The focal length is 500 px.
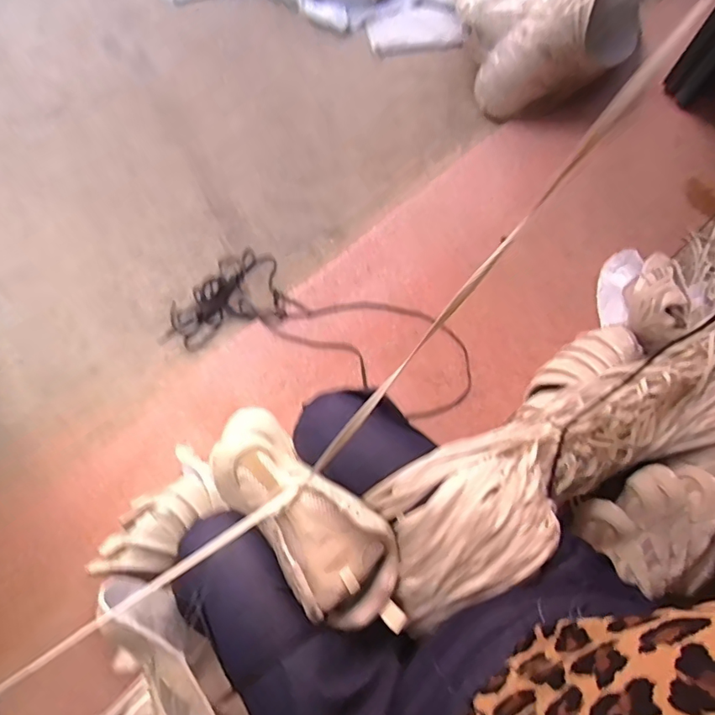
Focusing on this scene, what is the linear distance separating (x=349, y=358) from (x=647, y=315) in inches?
22.13

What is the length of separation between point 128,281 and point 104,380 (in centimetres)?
21.8

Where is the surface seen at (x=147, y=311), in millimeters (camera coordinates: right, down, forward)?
(-432, -95, 1044)

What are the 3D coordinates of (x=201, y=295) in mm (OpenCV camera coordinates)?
(-320, -128, 1037)

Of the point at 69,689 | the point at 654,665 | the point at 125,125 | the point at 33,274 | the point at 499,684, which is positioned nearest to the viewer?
the point at 654,665

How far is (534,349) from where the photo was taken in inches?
40.53

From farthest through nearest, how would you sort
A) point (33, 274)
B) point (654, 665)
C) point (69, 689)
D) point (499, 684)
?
point (33, 274) > point (69, 689) > point (499, 684) > point (654, 665)

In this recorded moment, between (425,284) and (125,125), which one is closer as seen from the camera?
(425,284)

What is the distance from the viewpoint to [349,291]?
103.9 cm

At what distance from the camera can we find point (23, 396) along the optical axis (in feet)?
3.213

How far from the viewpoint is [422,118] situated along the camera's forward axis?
121.7 centimetres

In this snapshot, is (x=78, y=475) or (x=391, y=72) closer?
(x=78, y=475)

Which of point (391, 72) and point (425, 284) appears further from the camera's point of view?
point (391, 72)

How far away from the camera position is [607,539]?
2.548ft

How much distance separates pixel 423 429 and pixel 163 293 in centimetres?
60.9

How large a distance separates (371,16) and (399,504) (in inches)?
56.14

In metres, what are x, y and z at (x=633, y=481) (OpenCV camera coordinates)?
(0.453, 0.204, 0.799)

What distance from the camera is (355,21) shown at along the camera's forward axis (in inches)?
52.17

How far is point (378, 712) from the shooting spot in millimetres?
433

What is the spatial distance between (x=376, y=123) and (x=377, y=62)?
0.728 feet

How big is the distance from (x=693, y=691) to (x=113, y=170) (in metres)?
1.302

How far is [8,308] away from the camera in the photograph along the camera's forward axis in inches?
41.46

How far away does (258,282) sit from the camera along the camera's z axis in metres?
1.055
